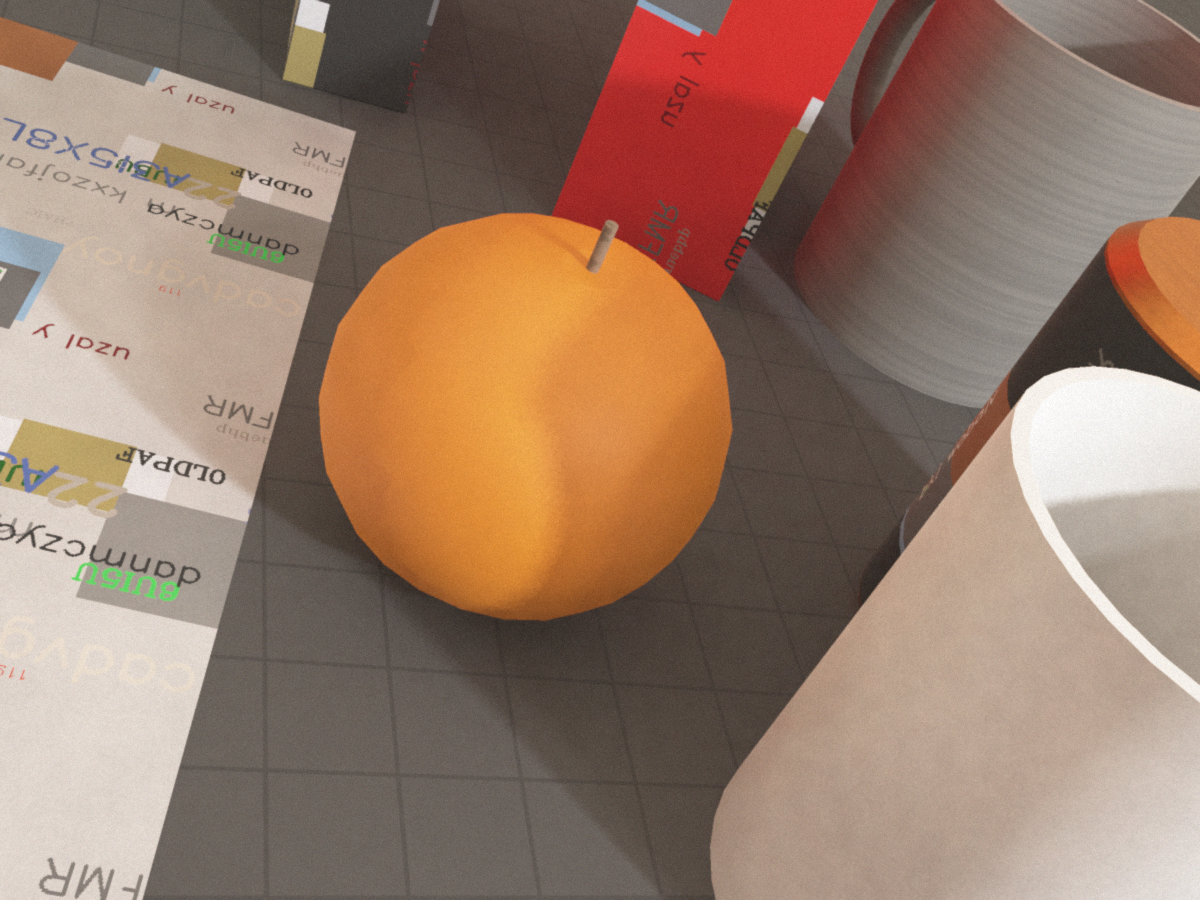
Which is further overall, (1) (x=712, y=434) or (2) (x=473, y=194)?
(2) (x=473, y=194)

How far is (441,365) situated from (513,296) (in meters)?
0.018

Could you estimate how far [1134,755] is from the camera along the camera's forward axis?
0.557 ft

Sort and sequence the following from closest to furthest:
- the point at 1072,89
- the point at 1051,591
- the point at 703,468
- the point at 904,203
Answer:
the point at 1051,591 → the point at 703,468 → the point at 1072,89 → the point at 904,203

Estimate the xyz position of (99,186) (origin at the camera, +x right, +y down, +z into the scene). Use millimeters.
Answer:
(-126, -66, 330)

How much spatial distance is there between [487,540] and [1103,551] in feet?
0.376

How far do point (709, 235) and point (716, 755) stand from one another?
0.559ft

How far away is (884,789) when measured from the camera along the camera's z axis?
0.664ft

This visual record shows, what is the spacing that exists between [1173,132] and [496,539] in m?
0.226

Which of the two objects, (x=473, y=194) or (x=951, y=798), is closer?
(x=951, y=798)

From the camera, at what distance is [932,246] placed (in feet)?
1.235

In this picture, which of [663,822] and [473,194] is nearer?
[663,822]

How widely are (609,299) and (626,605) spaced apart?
8.2 cm

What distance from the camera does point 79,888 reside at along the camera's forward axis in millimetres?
204

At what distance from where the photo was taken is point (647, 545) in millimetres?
242

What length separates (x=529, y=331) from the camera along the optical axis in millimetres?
228

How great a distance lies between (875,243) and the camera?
389 mm

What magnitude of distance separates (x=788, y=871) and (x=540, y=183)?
248 mm

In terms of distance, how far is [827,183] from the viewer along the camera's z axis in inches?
19.07

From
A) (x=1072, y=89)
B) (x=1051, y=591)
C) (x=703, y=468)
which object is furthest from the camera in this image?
(x=1072, y=89)

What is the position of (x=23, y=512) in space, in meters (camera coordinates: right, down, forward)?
(-0.110, 0.012, 0.251)

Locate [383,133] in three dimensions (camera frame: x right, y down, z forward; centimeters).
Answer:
(-6.6, -9.6, 39.7)

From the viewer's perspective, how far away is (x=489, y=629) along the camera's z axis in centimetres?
27.2
